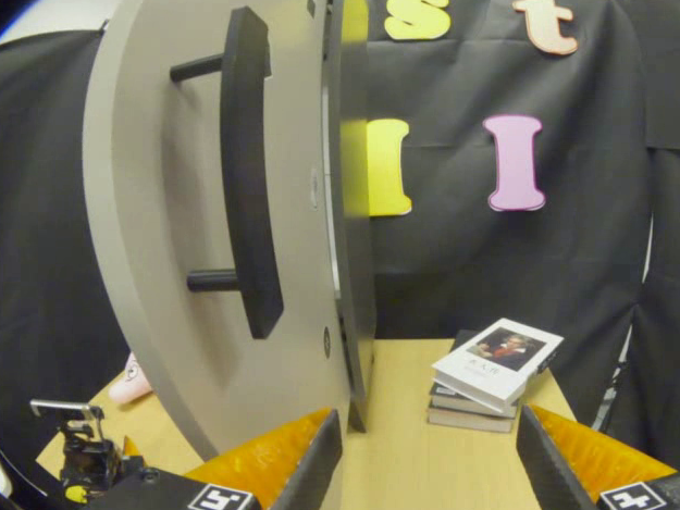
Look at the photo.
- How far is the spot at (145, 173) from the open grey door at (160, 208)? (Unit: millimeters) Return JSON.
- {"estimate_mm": 16}
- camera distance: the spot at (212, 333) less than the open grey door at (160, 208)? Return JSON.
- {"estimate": false}
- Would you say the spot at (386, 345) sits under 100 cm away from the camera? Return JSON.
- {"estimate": true}
